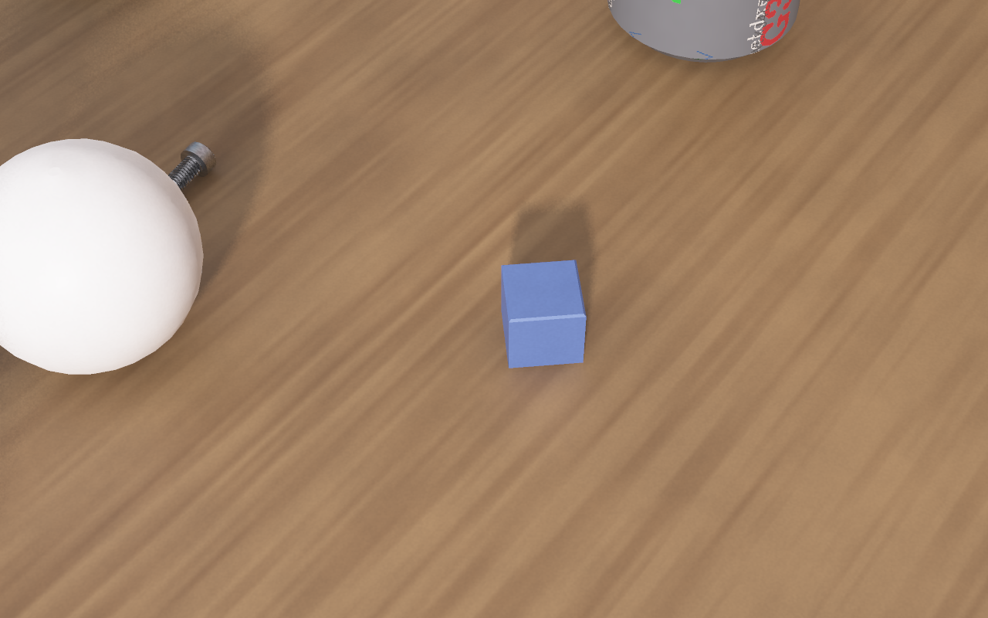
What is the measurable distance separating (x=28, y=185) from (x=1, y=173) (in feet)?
0.04

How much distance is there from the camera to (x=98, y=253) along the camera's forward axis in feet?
1.01

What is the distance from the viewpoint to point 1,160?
0.40 metres

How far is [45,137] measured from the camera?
405mm

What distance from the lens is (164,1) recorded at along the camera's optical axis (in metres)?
0.45

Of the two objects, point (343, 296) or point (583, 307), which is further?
point (343, 296)

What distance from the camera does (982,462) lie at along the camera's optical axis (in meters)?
0.33

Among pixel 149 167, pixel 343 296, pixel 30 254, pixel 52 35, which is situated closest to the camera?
pixel 30 254

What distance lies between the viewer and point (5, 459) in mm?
330

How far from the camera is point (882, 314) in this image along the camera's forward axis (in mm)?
359

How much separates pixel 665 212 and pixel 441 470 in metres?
0.10

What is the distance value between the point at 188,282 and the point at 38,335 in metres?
0.04

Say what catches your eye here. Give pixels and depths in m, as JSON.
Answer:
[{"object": "ball", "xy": [93, 256], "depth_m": 0.308}]

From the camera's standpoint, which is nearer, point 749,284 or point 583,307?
point 583,307

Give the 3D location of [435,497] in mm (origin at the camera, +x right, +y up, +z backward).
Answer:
(-14, -44, -323)

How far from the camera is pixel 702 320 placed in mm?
358

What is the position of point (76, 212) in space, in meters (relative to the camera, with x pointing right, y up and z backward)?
(-0.093, 0.022, -0.308)

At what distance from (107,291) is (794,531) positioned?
16.5 centimetres
